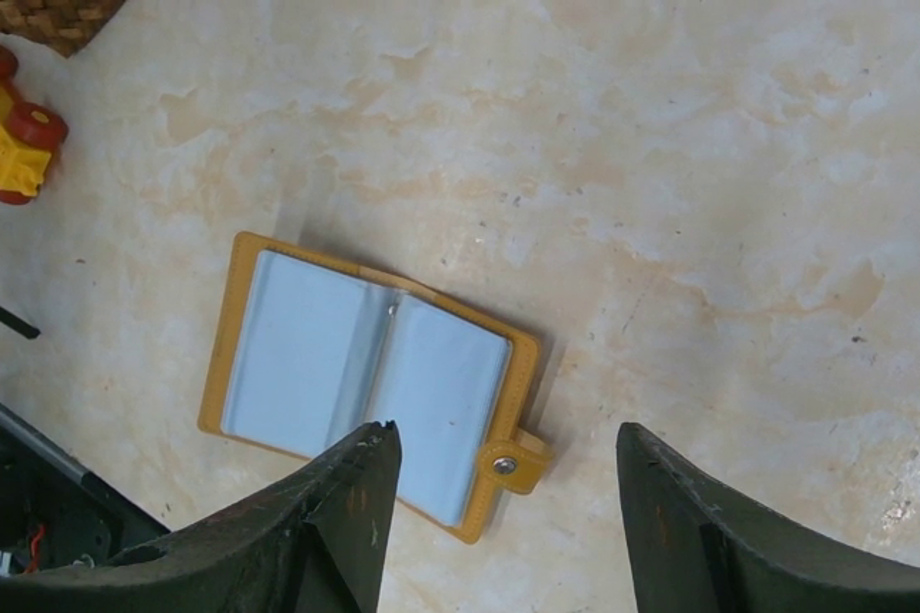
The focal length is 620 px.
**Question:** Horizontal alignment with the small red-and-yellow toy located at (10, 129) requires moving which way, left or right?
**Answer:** left

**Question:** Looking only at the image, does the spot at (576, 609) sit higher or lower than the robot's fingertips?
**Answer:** lower

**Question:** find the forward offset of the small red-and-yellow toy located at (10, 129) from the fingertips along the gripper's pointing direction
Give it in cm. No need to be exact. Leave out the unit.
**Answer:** 26

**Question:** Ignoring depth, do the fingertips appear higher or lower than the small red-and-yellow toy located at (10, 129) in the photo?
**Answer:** lower

